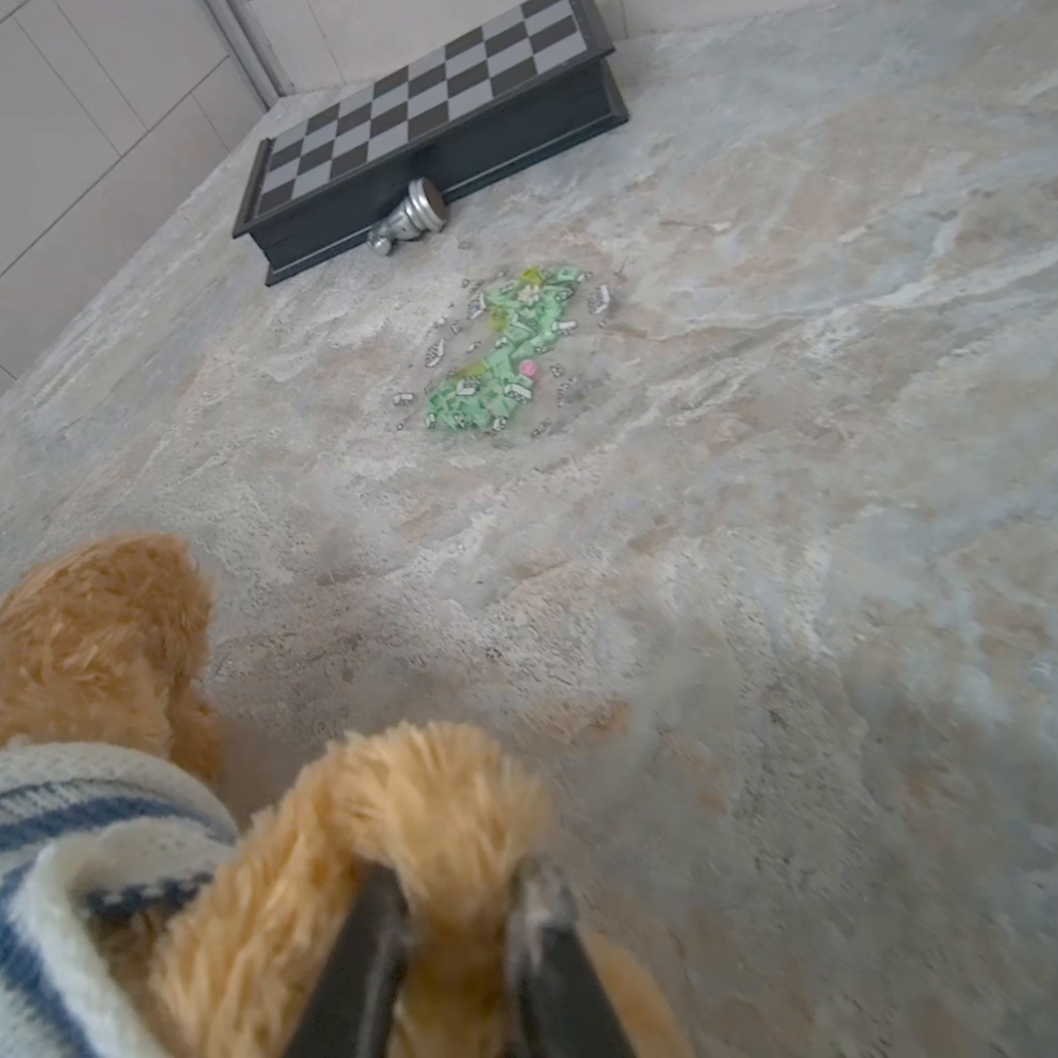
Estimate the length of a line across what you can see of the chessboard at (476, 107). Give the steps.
Real span: about 24.6 cm
Edges: (234, 229), (610, 41)
Span in the image = sqrt((610 - 234)^2 + (229 - 41)^2) = 420 px
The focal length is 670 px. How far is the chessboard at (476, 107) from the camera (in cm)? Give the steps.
Distance = focal length * real span / span in the image = 670 * 24.6 / 420 = 39.2 cm
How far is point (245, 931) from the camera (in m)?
0.085
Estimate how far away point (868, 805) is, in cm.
16.9
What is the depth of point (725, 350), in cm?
26.5
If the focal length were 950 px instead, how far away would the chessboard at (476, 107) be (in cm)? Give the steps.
Distance = focal length * real span / span in the image = 950 * 24.6 / 420 = 55.6 cm
